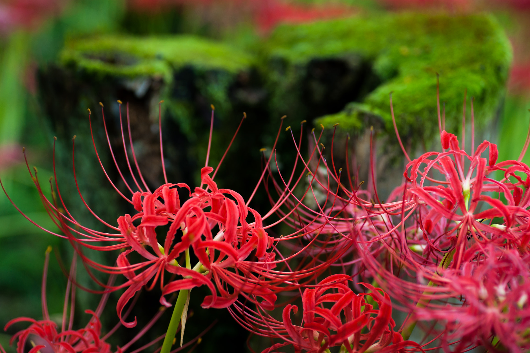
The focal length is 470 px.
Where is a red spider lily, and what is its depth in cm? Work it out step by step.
Location: (202, 247)
Edges: (119, 227), (273, 259)
Apparent span = √((273 - 119)² + (259 - 227)²) = 157 px
Real span ≈ 10.0 cm
Distance from the camera = focal length × real span / apparent span = 470 × 10.0 / 157 = 29.9 cm
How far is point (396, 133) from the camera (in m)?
0.496
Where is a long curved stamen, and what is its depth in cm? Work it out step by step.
Location: (111, 150)
Edges: (100, 101), (131, 202)
Apparent span = √((131 - 100)² + (202 - 101)²) = 106 px
Real span ≈ 7.7 cm
Distance from the camera = focal length × real span / apparent span = 470 × 7.7 / 106 = 34.1 cm
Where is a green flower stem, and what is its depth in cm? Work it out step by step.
Location: (423, 297)
Edges: (403, 338), (455, 248)
Apparent span = √((455 - 403)² + (338 - 248)²) = 104 px
Real span ≈ 6.7 cm
Distance from the camera = focal length × real span / apparent span = 470 × 6.7 / 104 = 30.3 cm
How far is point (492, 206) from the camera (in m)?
0.285
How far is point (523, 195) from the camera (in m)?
0.317
